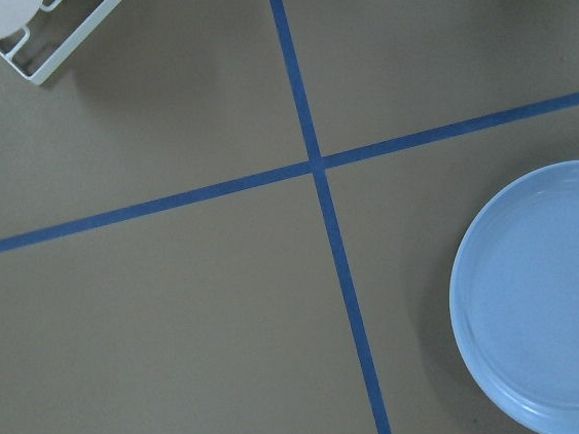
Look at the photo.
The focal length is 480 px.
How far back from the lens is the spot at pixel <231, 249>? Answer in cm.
38 centimetres.
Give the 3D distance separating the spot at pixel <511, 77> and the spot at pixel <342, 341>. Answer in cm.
25 centimetres.
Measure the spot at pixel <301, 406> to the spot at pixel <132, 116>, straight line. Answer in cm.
27 centimetres.
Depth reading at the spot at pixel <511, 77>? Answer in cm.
38 centimetres.
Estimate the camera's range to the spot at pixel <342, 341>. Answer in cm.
37 centimetres.
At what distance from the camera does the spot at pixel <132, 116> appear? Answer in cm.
38 centimetres.
